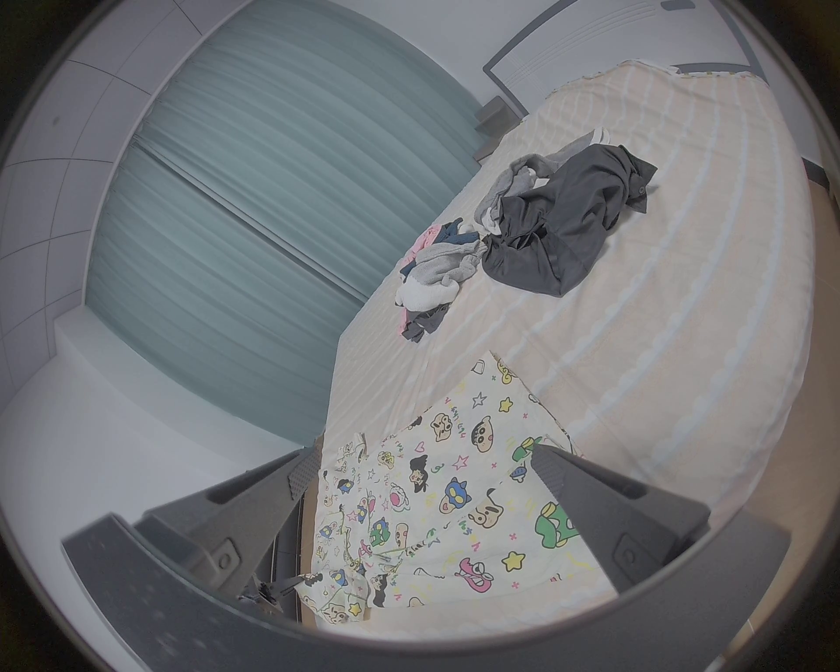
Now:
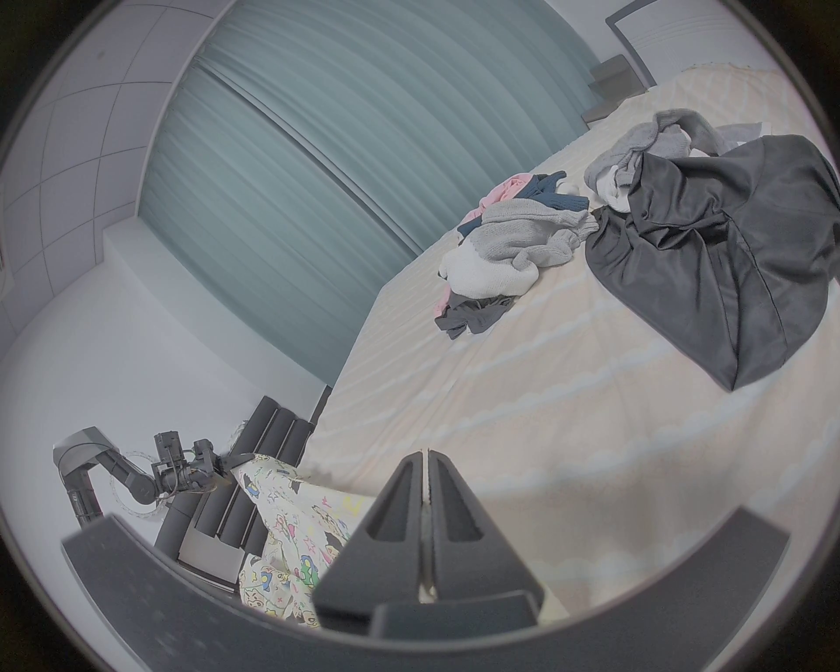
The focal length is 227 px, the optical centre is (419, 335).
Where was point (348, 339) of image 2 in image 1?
[316, 395]
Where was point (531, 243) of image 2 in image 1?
[449, 269]
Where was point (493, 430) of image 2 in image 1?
[458, 369]
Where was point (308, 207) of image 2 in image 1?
[257, 278]
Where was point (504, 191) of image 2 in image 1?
[425, 240]
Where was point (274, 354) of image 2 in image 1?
[245, 427]
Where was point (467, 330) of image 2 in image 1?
[425, 332]
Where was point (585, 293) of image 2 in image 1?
[486, 286]
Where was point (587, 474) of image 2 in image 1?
[509, 359]
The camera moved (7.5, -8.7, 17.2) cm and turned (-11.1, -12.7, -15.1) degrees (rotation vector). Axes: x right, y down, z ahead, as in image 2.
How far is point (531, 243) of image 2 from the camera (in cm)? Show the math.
Match in image 1: (449, 269)
Lens distortion: too large to triangulate
Depth by eye: about 31.8 cm
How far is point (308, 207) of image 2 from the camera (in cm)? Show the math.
Match in image 1: (257, 278)
Lens distortion: too large to triangulate
Depth by eye: about 126.6 cm
